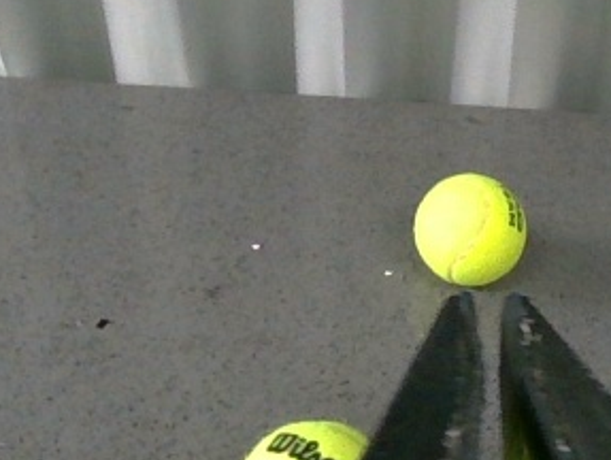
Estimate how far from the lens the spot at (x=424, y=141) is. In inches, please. 26.1
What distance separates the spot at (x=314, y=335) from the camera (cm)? 49.6
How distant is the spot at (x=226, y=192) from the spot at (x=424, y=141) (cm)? 16.3
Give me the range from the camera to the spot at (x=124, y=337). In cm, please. 49.7
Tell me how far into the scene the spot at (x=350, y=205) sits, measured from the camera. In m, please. 0.595
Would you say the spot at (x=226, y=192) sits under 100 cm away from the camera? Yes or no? yes
